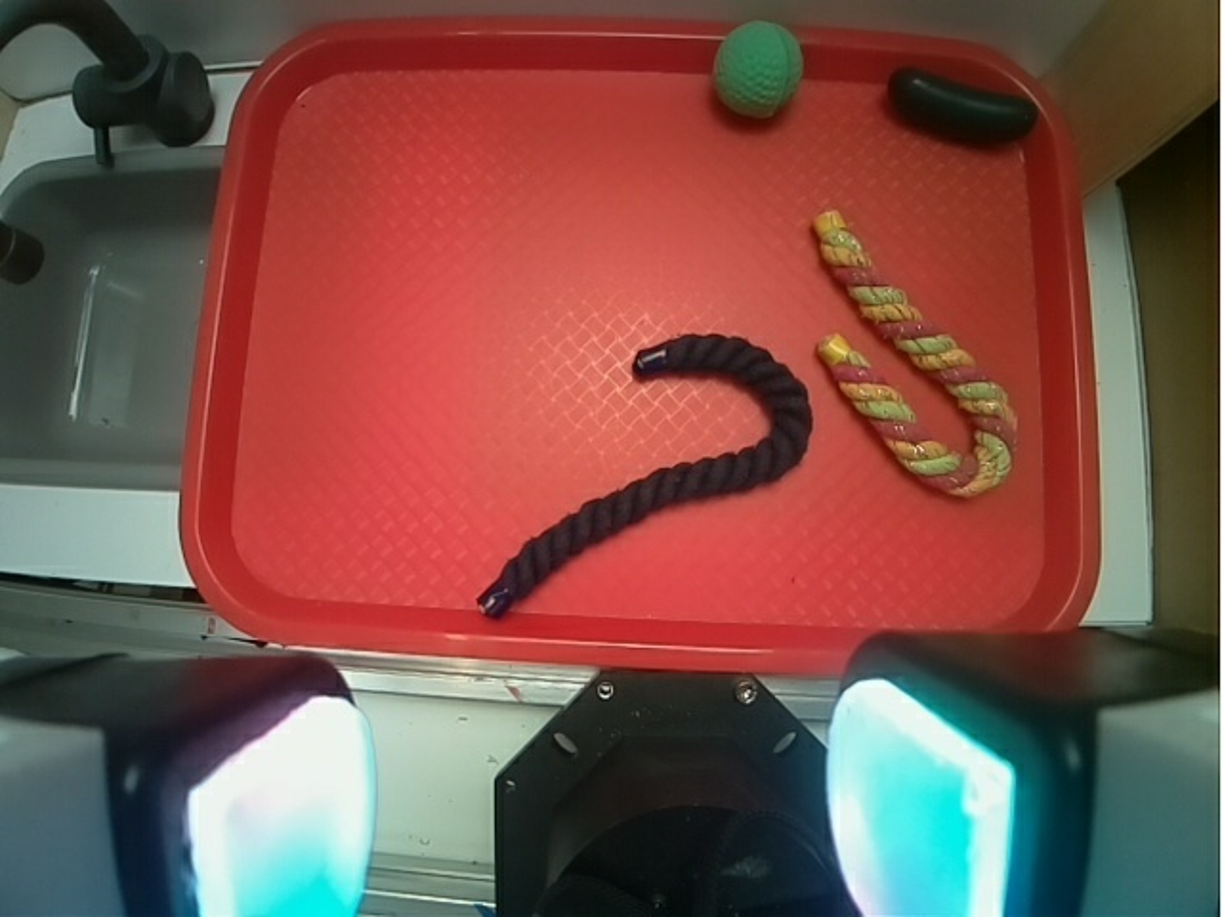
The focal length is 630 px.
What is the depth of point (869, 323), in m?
0.289
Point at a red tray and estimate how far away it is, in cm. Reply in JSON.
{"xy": [384, 289], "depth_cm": 29.7}
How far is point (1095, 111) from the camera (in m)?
0.263
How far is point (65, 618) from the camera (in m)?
0.293
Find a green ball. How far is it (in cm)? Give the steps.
Position in the image: (758, 69)
Edge pixels: (716, 55), (799, 83)
Size in pixels = sqrt((799 - 716)^2 + (83 - 55)^2) = 88 px
Real size ≈ 4.1 cm
Depth = focal length * real size / size in pixels = 630 * 4.1 / 88 = 29.4 cm
